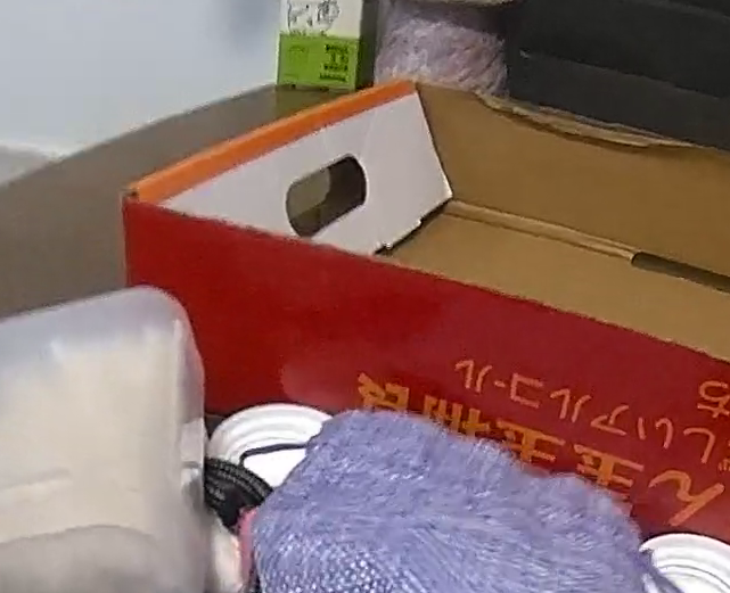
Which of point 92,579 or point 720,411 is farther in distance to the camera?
point 720,411

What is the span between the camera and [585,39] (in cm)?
60.6

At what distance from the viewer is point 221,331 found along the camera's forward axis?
0.265 metres

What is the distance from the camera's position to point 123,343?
202 millimetres

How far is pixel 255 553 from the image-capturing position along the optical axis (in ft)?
0.593

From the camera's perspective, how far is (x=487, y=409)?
231mm

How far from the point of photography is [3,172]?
1140 millimetres

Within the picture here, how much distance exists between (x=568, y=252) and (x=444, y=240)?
0.065m

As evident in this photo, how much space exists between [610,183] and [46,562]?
34.7 centimetres

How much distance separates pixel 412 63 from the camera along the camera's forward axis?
2.246 ft

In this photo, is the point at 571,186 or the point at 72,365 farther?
the point at 571,186

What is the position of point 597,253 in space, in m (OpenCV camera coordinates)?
(0.120, -0.025, 0.433)

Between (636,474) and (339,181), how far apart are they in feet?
0.674

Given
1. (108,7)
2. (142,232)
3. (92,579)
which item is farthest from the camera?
(108,7)

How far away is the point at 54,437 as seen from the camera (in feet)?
0.577

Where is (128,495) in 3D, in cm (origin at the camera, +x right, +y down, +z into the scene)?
(-4.9, 3.9, 16.6)

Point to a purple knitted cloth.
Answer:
(474, 583)

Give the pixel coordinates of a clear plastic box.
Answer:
(65,482)
